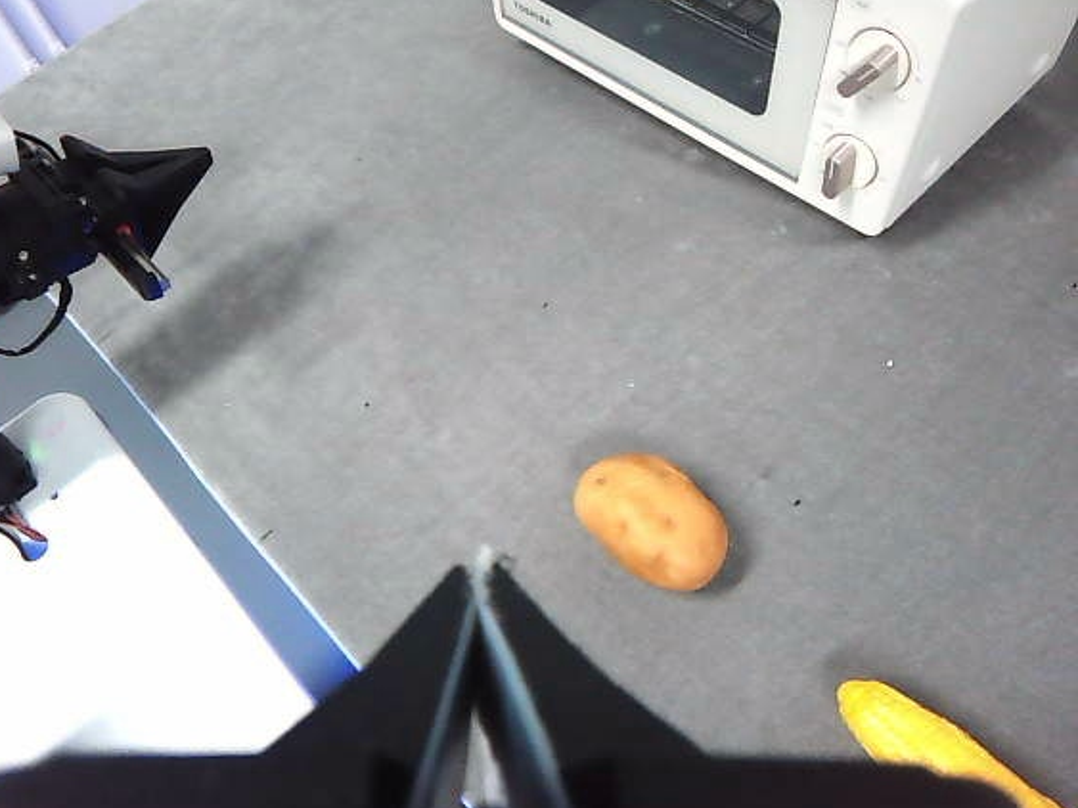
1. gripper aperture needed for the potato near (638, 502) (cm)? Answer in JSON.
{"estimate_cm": 5.8}
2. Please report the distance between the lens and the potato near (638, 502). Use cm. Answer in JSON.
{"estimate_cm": 46.9}
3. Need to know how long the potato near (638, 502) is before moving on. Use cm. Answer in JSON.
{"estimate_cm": 8.7}
